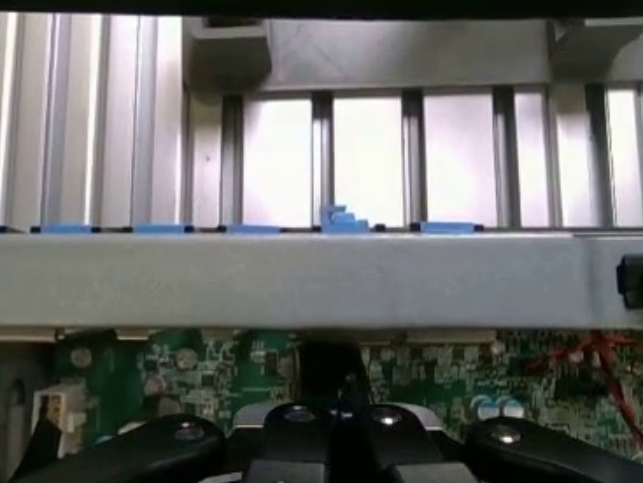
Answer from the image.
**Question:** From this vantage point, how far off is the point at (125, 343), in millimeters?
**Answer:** 270

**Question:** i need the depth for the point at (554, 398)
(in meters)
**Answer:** 0.272

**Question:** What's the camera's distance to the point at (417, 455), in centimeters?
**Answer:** 10.6

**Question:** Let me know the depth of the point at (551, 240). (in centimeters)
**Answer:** 12.4

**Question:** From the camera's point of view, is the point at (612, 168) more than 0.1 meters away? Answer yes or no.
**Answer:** yes

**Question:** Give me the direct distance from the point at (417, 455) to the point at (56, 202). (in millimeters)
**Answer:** 229

